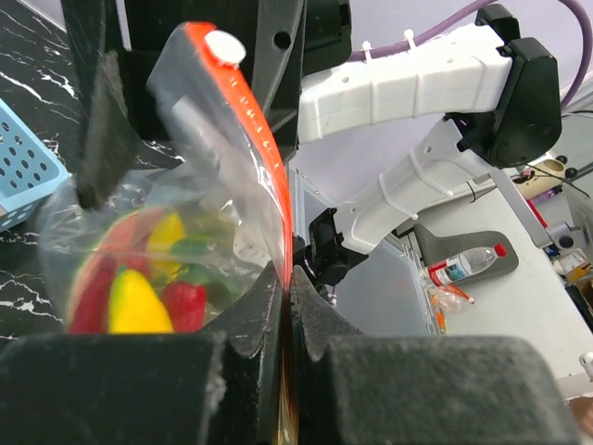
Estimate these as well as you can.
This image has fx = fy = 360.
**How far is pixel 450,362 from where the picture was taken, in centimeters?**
about 3.2 centimeters

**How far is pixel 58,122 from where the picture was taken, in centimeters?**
about 43.3 centimeters

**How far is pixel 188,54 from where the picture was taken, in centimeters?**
about 15.3 centimeters

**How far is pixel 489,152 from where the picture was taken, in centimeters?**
about 34.7 centimeters

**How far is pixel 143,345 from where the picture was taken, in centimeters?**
about 3.3 centimeters

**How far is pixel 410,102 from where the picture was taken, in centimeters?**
about 31.1 centimeters

